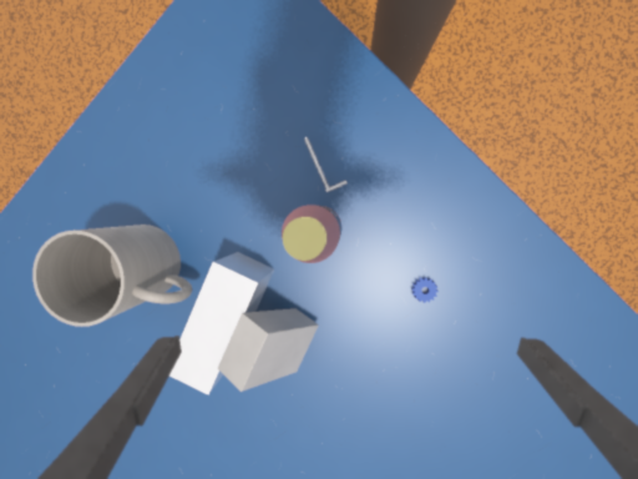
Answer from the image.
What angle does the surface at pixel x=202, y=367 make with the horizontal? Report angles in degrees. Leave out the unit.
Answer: 0
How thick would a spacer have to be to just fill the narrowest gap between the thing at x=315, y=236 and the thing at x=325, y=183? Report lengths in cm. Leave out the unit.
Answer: 1.4
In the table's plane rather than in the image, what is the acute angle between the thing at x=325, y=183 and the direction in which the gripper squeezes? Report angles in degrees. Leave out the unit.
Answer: 66
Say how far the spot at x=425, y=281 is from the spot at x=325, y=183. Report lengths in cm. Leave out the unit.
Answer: 14.5
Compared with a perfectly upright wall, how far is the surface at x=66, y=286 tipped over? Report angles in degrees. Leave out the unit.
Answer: 0
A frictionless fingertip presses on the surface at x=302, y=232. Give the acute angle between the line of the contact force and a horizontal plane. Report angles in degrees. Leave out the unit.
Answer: 90
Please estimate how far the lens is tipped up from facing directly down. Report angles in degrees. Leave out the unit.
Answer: 7
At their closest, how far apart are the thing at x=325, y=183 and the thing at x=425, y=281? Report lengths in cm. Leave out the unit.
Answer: 12.4
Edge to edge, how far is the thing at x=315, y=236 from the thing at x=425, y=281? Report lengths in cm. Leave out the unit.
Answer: 9.1
